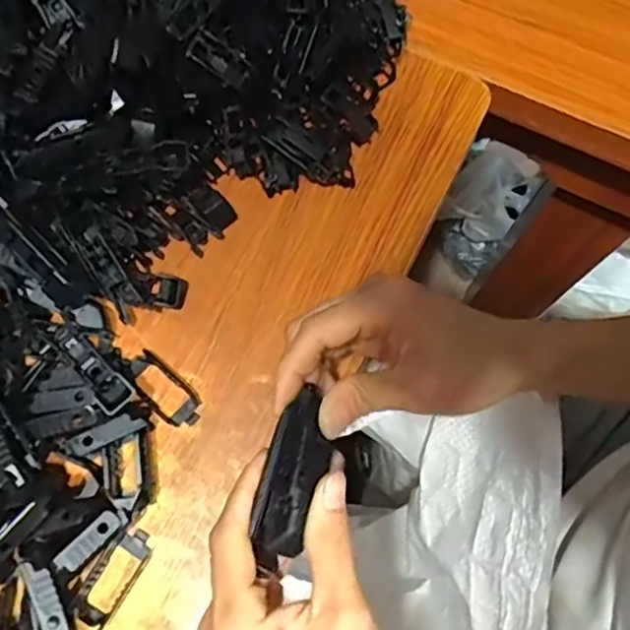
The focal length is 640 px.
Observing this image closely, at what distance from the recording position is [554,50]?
45.4 cm

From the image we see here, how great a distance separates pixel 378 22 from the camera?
0.421 metres

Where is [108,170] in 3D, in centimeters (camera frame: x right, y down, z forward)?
(-12.2, -8.5, 38.1)

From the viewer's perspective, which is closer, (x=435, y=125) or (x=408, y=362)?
(x=408, y=362)

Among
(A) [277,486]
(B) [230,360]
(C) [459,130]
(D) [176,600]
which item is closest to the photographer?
(A) [277,486]

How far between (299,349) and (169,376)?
5.08 inches

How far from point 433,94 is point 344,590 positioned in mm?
326

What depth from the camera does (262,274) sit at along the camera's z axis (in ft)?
1.326

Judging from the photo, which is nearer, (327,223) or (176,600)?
(176,600)

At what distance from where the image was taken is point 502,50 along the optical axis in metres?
0.452

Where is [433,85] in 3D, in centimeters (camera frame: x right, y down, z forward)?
(8.1, -15.7, 44.1)

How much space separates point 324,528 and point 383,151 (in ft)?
0.854

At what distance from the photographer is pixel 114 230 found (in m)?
0.381

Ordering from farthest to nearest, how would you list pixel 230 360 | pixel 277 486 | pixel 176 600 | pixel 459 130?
1. pixel 459 130
2. pixel 230 360
3. pixel 176 600
4. pixel 277 486

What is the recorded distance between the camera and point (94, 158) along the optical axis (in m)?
0.376

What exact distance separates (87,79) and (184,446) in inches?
8.65

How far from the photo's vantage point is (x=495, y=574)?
0.391 m

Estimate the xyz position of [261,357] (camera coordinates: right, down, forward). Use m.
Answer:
(-0.032, 0.026, 0.389)

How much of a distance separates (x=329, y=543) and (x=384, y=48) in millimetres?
320

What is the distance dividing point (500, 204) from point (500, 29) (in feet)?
1.836

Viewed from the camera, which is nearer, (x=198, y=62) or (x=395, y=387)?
(x=395, y=387)

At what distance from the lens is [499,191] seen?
3.205 ft

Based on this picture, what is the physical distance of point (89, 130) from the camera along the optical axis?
38.2cm
